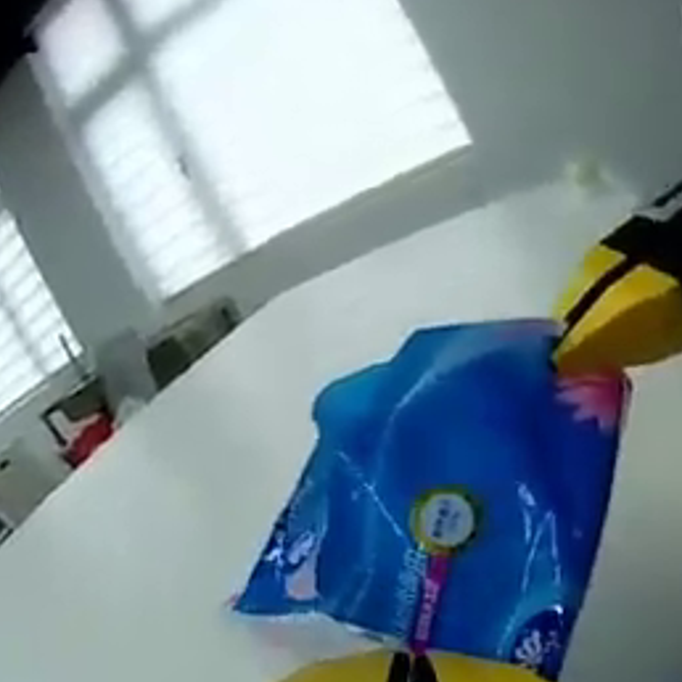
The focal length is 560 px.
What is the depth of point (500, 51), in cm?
171.9
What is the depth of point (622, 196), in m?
0.912
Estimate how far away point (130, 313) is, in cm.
263.6
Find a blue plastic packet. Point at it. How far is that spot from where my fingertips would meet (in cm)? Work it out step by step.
Where the fingertips would meet: at (416, 608), depth ~ 12.4 cm
Blue plastic packet: at (445, 514), depth ~ 15.0 cm
Forward = object depth - fingertip depth = 15.0 - 12.4 = 2.6 cm
Right of the fingertips ~ 0.8 cm
Down from the fingertips ~ -1.7 cm
Distance = sqrt(forward**2 + right**2 + down**2) = sqrt(2.6**2 + 0.8**2 + (-1.7)**2) = 3.2 cm
